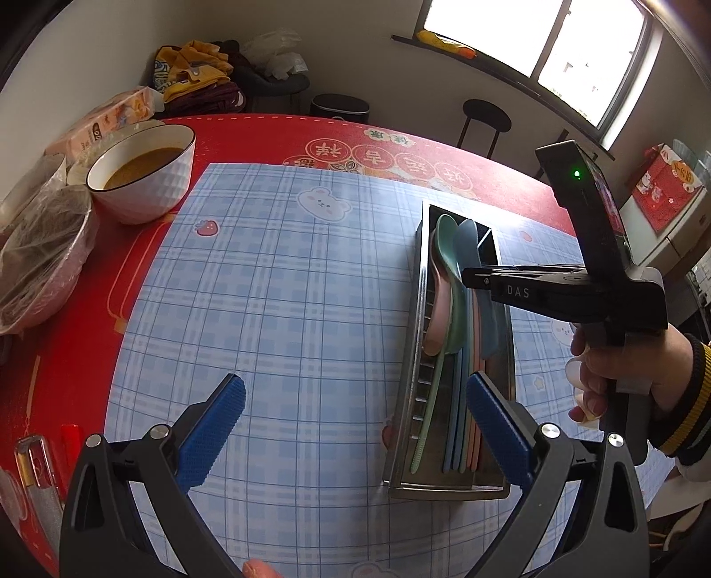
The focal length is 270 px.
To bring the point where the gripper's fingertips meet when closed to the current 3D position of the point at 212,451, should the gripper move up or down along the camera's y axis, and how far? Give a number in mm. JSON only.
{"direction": "down", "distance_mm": 20}

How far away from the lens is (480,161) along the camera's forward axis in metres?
0.500

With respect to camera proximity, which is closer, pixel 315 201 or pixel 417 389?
pixel 417 389

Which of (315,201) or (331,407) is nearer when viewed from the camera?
(331,407)

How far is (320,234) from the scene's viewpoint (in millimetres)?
283

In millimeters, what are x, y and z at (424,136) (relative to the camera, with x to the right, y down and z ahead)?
(337, -755, 1114)

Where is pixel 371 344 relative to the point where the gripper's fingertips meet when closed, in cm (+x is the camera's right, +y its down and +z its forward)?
(1.6, 0.6, 9.7)

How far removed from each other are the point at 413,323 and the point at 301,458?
13.1 centimetres

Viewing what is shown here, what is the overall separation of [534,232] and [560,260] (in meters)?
0.069

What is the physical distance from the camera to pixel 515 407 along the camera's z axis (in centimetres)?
7.9

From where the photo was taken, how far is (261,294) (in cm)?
23.2

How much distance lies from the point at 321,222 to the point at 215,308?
147 mm

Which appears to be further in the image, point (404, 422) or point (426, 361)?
point (426, 361)

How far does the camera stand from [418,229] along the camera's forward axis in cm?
29.8

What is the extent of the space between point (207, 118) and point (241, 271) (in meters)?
0.416

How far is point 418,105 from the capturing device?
3.234ft

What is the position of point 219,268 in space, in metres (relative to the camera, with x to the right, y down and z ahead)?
(-0.127, -0.025, 0.237)

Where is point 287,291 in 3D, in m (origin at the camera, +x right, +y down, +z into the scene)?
(-0.058, -0.003, 0.239)

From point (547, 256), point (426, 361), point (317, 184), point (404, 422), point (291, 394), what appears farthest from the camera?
point (547, 256)

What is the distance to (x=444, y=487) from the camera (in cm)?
16.8

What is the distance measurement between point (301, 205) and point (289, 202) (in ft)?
0.054

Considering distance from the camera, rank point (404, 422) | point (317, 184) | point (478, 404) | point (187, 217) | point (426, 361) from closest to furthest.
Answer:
point (478, 404) < point (404, 422) < point (426, 361) < point (187, 217) < point (317, 184)

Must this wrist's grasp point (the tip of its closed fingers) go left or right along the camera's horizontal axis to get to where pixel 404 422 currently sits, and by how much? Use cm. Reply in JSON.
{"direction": "right", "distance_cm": 3.3}

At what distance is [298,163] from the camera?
0.353 meters

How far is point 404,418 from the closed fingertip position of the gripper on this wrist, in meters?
0.061

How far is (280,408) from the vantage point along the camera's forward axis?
0.185 m

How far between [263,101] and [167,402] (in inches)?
44.70
